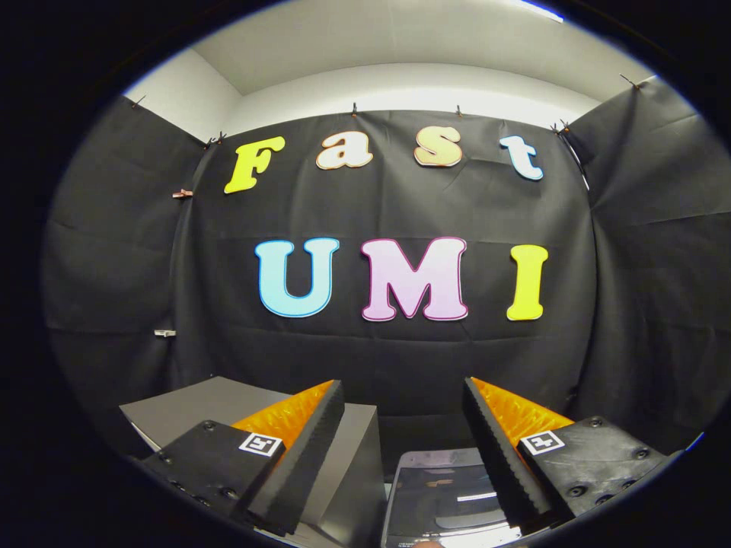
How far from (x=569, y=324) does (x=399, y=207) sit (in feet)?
2.735

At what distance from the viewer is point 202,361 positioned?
895 millimetres

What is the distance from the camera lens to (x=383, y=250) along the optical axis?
85.7 cm

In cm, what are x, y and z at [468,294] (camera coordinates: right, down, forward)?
(34.6, 8.0, 78.7)

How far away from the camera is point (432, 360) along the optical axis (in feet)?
2.534

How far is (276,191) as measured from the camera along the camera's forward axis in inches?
37.16

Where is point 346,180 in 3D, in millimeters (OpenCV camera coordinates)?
(-84, -416, 915)

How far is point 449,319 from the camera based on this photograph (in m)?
0.786

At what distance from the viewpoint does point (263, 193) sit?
3.121 feet

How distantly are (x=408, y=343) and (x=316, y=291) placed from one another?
0.380 metres

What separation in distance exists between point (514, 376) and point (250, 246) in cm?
115.2

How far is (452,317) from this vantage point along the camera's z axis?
0.786 metres

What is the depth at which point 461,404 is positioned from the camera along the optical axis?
0.720m

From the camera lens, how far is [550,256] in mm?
750

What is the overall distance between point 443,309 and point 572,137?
122.3cm

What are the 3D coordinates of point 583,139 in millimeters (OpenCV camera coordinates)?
(1002, -792, 667)

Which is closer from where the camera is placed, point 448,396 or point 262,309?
point 448,396

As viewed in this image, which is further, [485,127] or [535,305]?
[485,127]

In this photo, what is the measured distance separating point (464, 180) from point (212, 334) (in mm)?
1259

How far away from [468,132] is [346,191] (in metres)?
0.630
